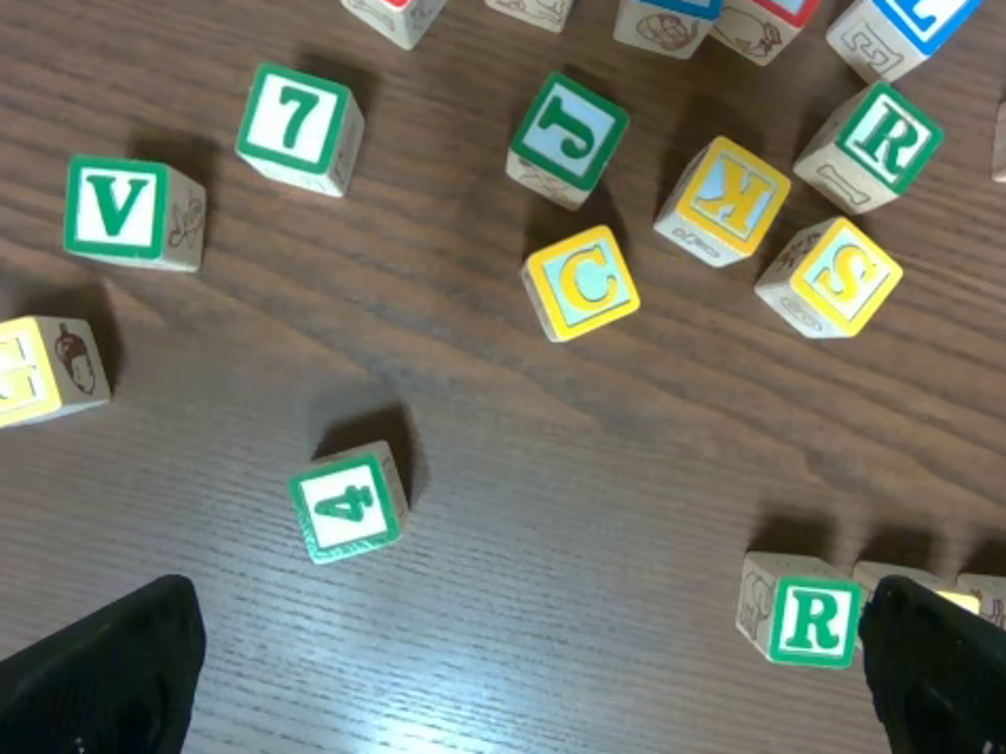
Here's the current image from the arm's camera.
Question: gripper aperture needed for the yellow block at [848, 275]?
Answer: 30 millimeters.

